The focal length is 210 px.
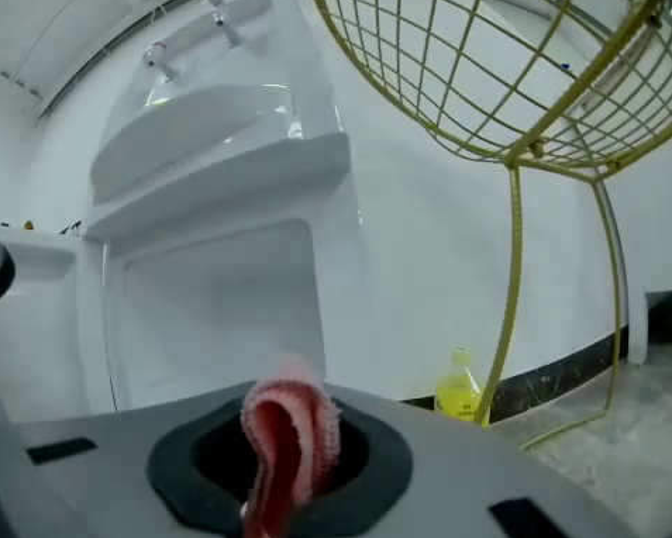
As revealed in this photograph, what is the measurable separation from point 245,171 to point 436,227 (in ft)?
1.194

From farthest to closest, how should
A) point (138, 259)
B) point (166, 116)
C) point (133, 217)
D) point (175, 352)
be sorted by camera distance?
point (175, 352) → point (138, 259) → point (133, 217) → point (166, 116)

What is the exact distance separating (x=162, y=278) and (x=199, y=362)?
143 millimetres

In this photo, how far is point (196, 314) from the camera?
0.921ft

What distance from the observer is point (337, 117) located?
0.120 m

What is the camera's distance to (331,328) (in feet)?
0.472

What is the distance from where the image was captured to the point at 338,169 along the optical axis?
149 millimetres

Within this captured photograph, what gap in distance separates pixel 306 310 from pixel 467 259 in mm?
308

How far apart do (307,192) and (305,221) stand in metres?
0.023

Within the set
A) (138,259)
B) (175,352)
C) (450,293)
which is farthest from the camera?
(450,293)

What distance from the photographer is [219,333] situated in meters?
0.313

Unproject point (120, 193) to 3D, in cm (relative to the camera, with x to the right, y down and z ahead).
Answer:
(-18.8, -7.3, 12.5)

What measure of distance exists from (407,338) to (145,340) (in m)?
0.405

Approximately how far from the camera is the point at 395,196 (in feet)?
1.341

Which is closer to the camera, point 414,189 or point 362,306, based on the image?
point 362,306

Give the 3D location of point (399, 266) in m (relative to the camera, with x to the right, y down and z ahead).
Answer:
(0.115, -0.004, 0.389)

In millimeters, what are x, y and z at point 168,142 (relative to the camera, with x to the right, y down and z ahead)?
(-118, -97, 113)

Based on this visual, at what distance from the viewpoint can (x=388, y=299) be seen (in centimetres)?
38.5

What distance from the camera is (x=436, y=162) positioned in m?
0.416

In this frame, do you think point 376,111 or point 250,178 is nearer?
point 250,178

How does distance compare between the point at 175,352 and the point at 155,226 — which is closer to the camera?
the point at 155,226

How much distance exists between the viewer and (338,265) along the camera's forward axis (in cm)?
14.8

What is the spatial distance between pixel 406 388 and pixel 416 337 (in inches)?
3.80
